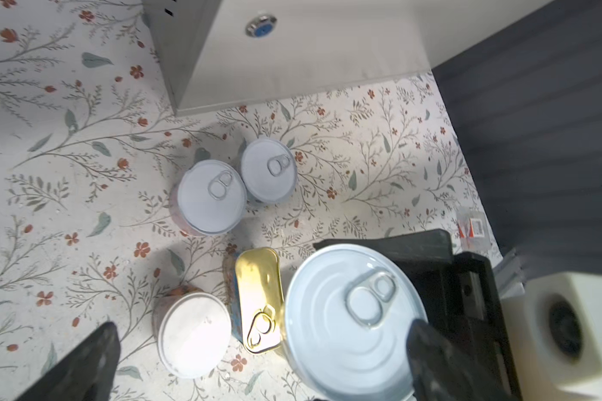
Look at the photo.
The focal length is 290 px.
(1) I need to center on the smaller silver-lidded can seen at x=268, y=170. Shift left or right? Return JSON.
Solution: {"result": "right"}
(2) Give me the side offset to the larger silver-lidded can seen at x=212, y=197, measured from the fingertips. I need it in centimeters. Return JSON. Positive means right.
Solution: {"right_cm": -4.9}
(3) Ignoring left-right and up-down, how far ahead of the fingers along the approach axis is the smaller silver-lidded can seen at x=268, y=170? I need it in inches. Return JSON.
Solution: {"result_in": 9.6}
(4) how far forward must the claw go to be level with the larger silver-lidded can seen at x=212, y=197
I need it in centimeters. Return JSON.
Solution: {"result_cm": 20.2}
